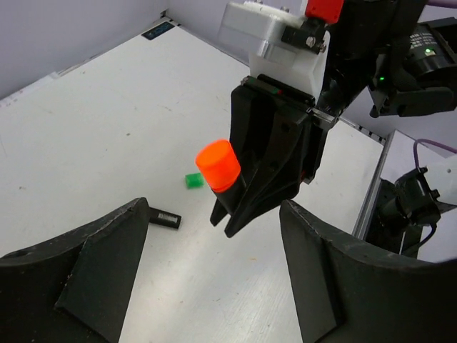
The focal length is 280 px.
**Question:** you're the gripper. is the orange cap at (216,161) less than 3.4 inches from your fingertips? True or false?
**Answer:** true

